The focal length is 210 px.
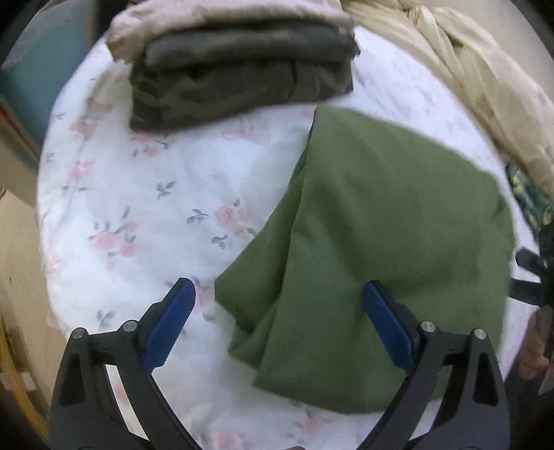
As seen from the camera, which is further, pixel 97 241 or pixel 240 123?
pixel 240 123

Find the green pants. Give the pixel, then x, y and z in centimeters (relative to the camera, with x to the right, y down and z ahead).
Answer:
(380, 235), at (6.0, 0.8, 11.5)

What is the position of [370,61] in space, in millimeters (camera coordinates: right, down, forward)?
(189, -329, 312)

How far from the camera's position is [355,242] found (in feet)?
0.381

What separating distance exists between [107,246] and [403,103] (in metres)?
0.452

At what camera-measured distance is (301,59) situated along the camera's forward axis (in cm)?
18.7

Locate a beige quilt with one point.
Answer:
(467, 76)

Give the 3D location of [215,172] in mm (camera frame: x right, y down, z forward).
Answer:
(-56, -43, 179)

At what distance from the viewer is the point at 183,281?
10.6 centimetres

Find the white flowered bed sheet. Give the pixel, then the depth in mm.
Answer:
(145, 207), 156 mm

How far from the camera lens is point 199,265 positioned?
149mm

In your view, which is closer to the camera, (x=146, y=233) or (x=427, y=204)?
(x=427, y=204)

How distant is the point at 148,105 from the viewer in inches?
6.21

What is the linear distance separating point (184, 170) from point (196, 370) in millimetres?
165

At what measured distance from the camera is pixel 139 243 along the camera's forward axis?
0.144 m

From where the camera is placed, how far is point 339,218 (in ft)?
0.394

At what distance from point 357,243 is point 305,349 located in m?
0.066

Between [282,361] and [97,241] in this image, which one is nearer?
[282,361]

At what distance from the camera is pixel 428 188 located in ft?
0.408

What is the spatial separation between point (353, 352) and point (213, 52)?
0.839 feet
